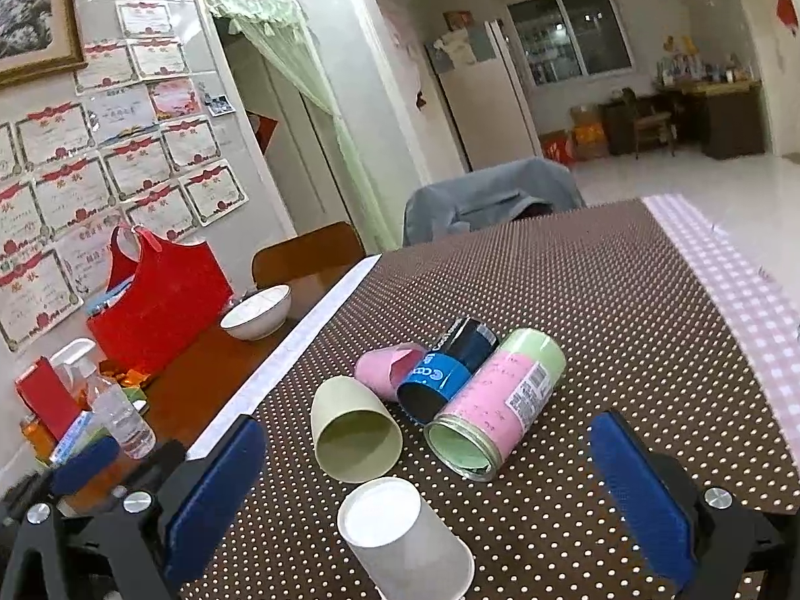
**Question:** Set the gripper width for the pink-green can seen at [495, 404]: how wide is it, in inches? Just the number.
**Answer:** 2.5

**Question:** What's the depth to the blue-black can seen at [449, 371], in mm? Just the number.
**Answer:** 369

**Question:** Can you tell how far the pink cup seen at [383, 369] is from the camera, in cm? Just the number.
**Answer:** 41.5

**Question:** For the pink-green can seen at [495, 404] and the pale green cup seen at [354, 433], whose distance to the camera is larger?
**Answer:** pale green cup

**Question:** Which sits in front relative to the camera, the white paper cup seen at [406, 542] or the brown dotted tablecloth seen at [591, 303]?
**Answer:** white paper cup

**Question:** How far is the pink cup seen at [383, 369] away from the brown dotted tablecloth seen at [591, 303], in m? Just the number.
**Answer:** 0.269

